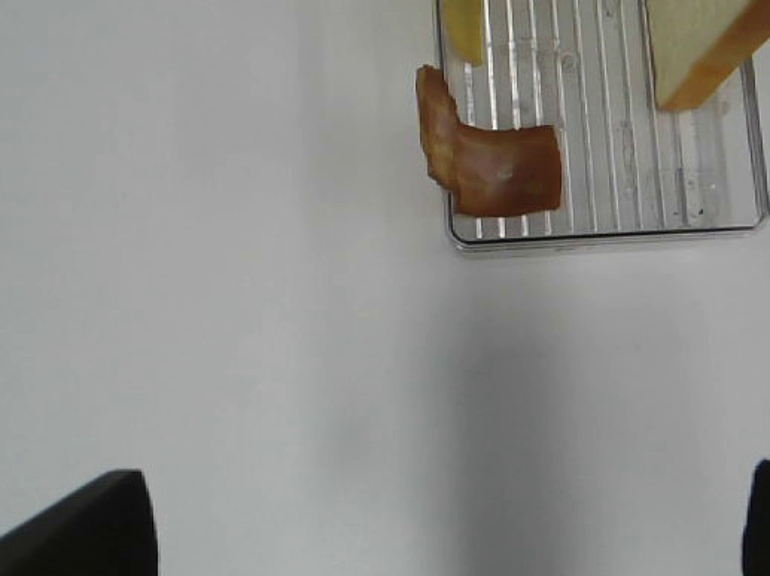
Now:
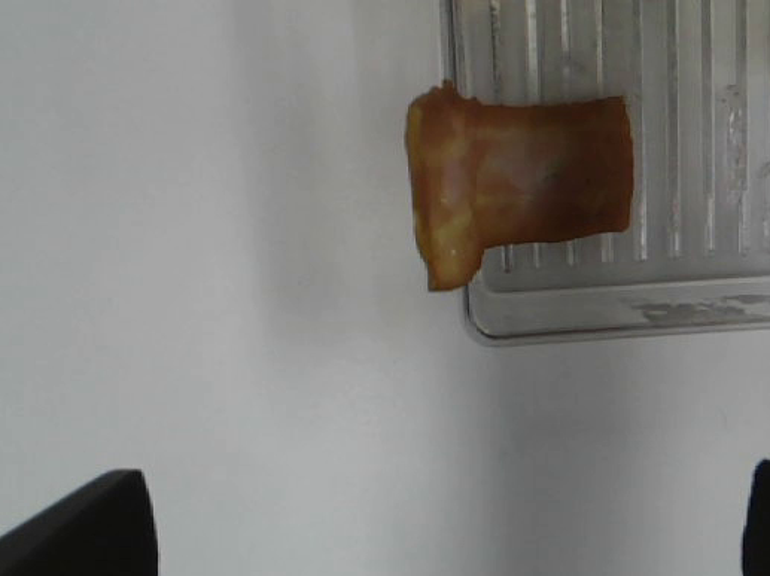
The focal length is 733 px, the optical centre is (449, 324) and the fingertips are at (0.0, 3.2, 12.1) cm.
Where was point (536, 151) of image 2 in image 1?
[497, 158]
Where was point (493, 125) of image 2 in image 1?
[469, 137]
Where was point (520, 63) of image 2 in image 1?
[485, 105]
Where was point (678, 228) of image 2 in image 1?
[593, 211]
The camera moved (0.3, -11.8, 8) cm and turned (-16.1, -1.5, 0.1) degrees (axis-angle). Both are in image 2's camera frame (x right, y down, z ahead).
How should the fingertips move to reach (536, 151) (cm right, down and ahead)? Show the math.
Match in image 1: (497, 158)
Lens distortion: small
Corrected for the turn = (497, 158) rotated by (16.1, 1.5, -0.1) degrees = (522, -81)
Shift in y = -81 - 151 = -232 px
Pixels from centre = -81 - 324 = -405 px
Depth = (focal length * move down - pixels from centre * move ahead) / shift = (733 * (-11.8) - (-405) * 8) / (-232) = (-8649.4 - (-3240)) / (-232) = -5409.4 / (-232) = 23.3 cm
Right of the camera = (x - centre x) * depth / focal length = (536 - 449) * 23.3 / 733 = 2.8 cm
Down from the camera = (y - centre y) * depth / focal length = (151 - 324) * 23.3 / 733 = -5.5 cm
From the fingertips = (right, down, depth) - fingertips = (2.8, -5.5, 23.3) - (0.0, 3.2, 12.1) = (2.8, -8.7, 11.2) cm
Between the fingers? no
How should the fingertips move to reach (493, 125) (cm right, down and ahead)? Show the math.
Match in image 1: (469, 137)
Lens distortion: small
Corrected for the turn = (469, 137) rotated by (16.1, 1.5, -0.1) degrees = (491, -107)
Shift in y = -107 - 125 = -232 px
Pixels from centre = -107 - 324 = -431 px
Depth = (focal length * move down - pixels from centre * move ahead) / shift = (733 * (-11.8) - (-431) * 8) / (-232) = (-8649.4 - (-3448)) / (-232) = -5201.4 / (-232) = 22.4 cm
Right of the camera = (x - centre x) * depth / focal length = (493 - 449) * 22.4 / 733 = 1.3 cm
Down from the camera = (y - centre y) * depth / focal length = (125 - 324) * 22.4 / 733 = -6.1 cm
From the fingertips = (right, down, depth) - fingertips = (1.3, -6.1, 22.4) - (0.0, 3.2, 12.1) = (1.3, -9.3, 10.3) cm
Between the fingers? no
